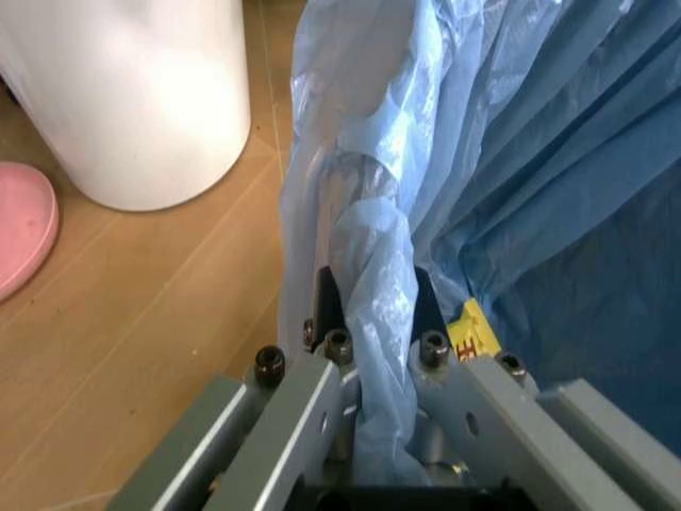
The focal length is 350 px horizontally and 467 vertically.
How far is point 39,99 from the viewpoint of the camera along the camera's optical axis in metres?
0.458

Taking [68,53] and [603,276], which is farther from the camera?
[68,53]

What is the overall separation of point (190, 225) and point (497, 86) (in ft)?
1.775

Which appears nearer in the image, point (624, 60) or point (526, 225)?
point (624, 60)

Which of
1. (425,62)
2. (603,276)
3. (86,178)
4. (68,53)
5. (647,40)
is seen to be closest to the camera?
(425,62)

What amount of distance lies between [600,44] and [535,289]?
0.138 meters

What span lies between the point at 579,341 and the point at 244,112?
581 mm

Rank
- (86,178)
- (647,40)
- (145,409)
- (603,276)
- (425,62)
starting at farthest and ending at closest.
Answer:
(86,178) → (145,409) → (603,276) → (647,40) → (425,62)

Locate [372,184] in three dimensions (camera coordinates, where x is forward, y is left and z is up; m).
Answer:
(0.094, -0.010, 0.015)

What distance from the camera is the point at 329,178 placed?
4.25 inches

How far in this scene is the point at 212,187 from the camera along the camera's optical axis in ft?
2.047

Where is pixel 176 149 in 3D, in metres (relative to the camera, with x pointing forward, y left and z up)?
(0.532, 0.250, 0.126)

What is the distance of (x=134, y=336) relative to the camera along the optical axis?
19.65 inches

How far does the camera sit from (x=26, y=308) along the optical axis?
50.4 cm

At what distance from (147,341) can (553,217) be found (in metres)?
0.510

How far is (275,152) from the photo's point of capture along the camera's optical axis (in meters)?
0.673

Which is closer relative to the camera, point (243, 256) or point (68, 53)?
point (68, 53)

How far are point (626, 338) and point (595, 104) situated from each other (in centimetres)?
11.0

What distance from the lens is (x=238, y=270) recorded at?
56.0cm

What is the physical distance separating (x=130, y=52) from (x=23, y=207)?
1.025ft

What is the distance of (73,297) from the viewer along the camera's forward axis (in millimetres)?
516

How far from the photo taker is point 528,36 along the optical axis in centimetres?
14.4

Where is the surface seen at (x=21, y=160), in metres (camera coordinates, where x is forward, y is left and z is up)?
(0.612, 0.563, 0.131)
